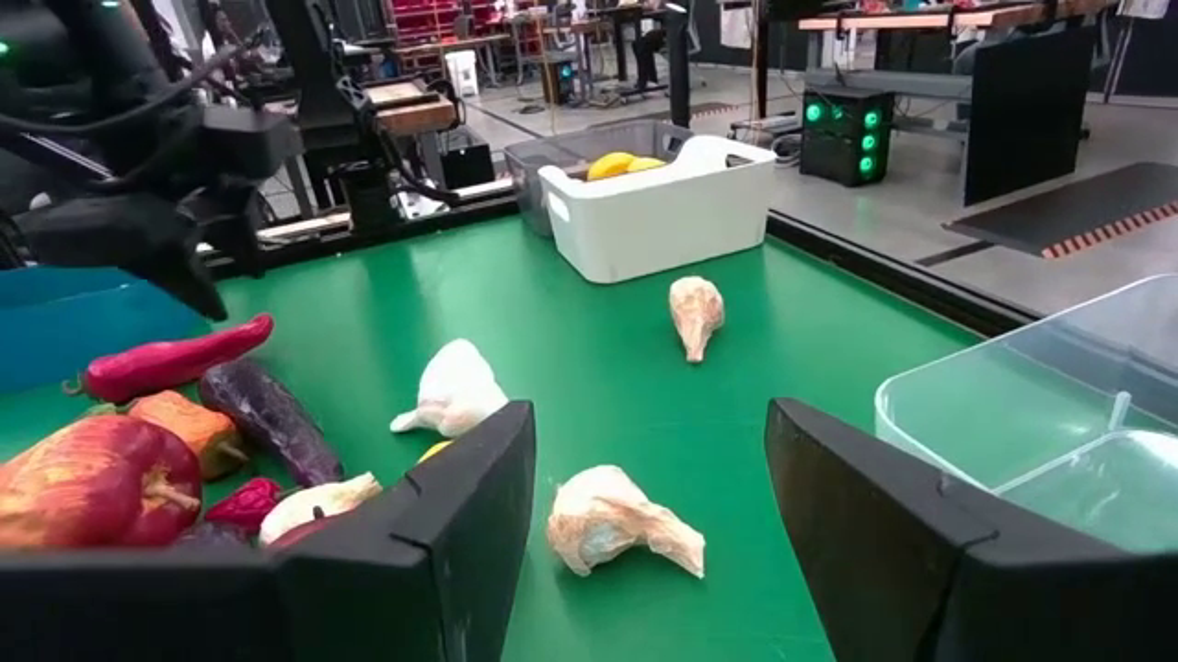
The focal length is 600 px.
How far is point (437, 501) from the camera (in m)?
0.069
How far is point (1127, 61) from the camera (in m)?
3.598
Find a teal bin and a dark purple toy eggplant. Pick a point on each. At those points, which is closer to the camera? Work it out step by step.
Teal bin: pixel (80, 313), depth ~ 48.7 cm
Dark purple toy eggplant: pixel (243, 394), depth ~ 35.4 cm
Compare the depths: 35.4 < 48.7
Closer to the camera: dark purple toy eggplant
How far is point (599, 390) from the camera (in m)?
0.388
